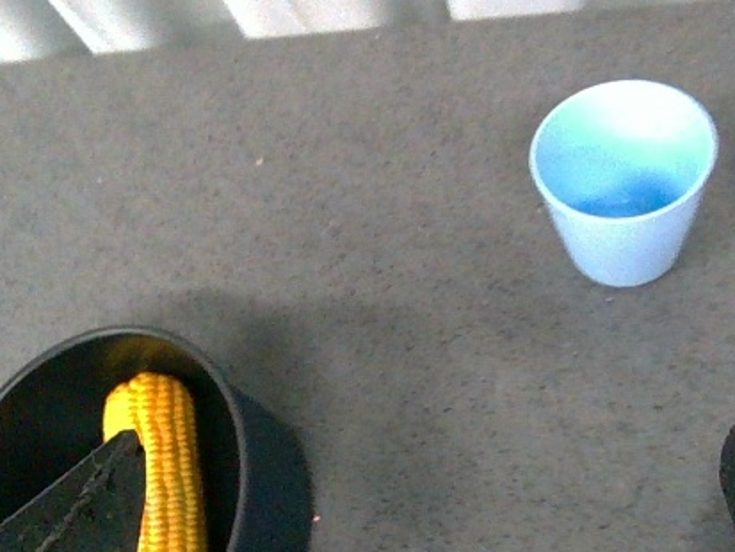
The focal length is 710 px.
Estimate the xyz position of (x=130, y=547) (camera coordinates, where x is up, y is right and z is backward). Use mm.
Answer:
(-36, -32, -94)

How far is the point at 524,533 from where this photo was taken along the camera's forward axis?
0.325 metres

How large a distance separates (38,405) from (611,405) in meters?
0.290

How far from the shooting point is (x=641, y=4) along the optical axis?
468mm

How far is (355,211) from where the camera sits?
452mm

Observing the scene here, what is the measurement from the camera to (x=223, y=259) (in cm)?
46.9

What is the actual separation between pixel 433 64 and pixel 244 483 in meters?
0.323

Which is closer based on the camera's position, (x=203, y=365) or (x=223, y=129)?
(x=203, y=365)

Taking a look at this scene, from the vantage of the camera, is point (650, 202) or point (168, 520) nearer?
point (168, 520)

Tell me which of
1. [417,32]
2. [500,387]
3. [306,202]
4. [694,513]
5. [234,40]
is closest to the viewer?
[694,513]

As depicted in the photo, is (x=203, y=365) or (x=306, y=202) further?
(x=306, y=202)

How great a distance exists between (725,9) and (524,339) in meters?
0.247

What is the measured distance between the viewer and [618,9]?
46.3 centimetres

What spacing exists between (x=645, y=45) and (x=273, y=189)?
25.5cm

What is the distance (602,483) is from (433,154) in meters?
0.227

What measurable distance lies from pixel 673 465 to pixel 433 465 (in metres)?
0.112

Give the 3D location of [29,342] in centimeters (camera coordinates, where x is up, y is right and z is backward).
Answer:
(-4.6, -23.5, -49.1)

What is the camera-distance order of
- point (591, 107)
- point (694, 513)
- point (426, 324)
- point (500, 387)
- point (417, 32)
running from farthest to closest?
point (417, 32) → point (426, 324) → point (500, 387) → point (591, 107) → point (694, 513)

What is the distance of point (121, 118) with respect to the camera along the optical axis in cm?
58.0

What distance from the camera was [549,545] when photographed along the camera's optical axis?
31.9 centimetres

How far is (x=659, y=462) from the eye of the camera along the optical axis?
32.0 centimetres

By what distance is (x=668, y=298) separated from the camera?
356 millimetres

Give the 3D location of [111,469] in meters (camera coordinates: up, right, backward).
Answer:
(-0.024, -0.032, -0.088)
